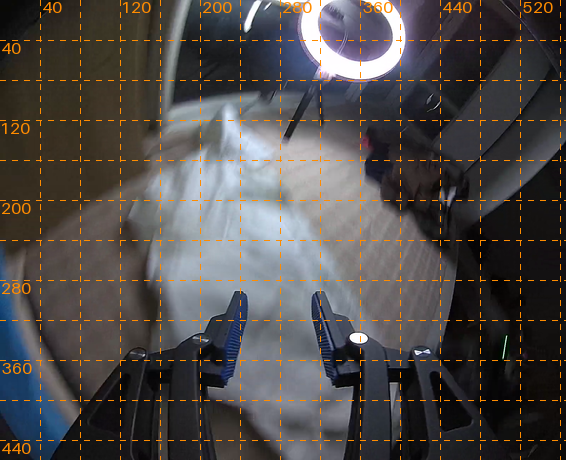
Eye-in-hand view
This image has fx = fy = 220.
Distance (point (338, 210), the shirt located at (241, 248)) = 20.3 cm
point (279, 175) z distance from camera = 38.3 cm
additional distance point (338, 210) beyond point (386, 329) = 8.7 cm
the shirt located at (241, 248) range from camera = 28.8 cm
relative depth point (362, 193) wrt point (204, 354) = 38.6 cm
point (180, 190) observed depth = 29.5 cm
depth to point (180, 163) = 31.9 cm
